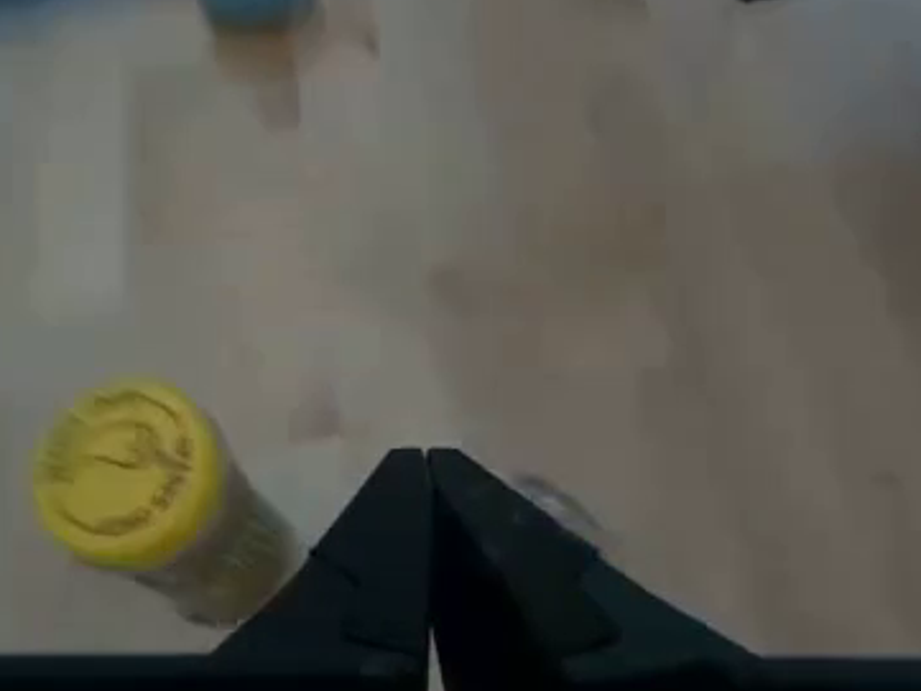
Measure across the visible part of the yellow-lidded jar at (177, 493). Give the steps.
Real span ≈ 4.1 cm
Endpoints: (103, 568), (224, 447)
Span in pixels = √((224 − 103)² + (568 − 447)²) = 171 px
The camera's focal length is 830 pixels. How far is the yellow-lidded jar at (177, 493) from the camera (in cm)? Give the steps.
Distance = focal length × real span / span in pixels = 830 × 4.1 / 171 = 19.9 cm
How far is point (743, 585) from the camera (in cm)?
28.0
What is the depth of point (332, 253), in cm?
35.9
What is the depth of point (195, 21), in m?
0.431
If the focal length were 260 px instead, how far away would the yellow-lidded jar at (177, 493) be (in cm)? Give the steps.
Distance = focal length × real span / span in pixels = 260 × 4.1 / 171 = 6.2 cm
